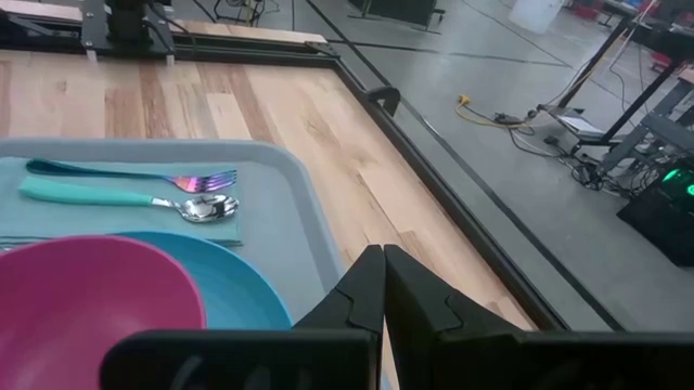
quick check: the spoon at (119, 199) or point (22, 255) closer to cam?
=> Point (22, 255)
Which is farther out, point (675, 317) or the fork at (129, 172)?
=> Point (675, 317)
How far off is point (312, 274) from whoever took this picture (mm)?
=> 361 mm
